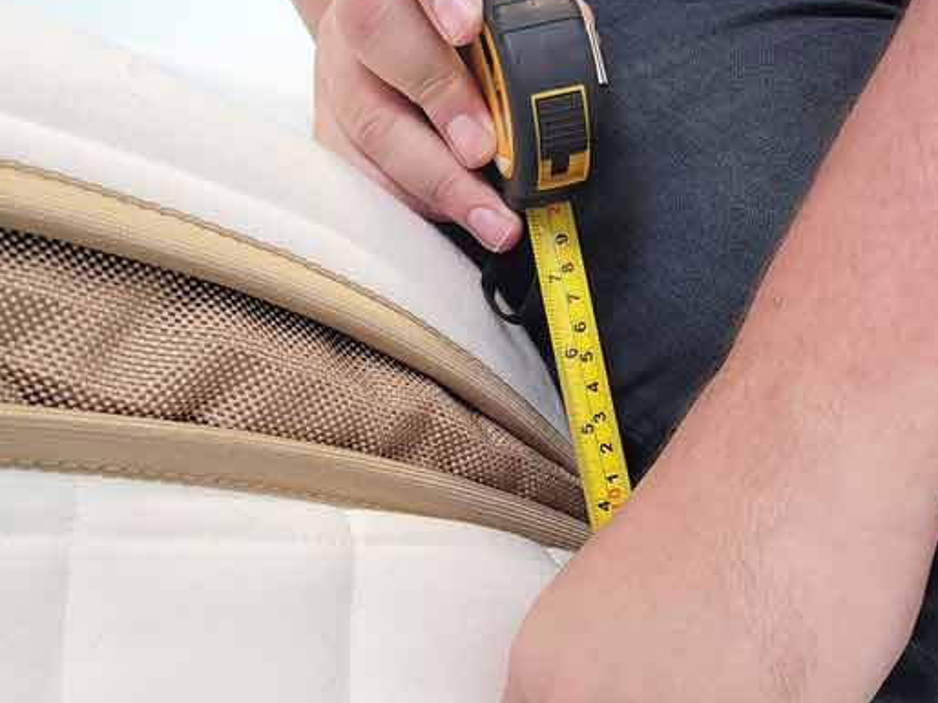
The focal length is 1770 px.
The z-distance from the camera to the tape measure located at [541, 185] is 0.581 m.
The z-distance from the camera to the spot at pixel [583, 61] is 0.561 m.
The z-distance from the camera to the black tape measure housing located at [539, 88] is 0.558 m.
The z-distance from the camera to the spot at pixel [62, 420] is 0.476 m.
